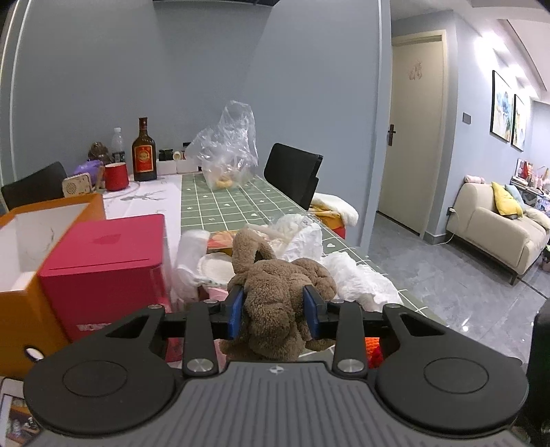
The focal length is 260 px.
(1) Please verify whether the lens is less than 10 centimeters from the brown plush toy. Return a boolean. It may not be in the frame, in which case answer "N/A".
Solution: False
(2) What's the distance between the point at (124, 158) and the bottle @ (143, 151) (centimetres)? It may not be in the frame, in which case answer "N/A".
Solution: About 19.7 centimeters
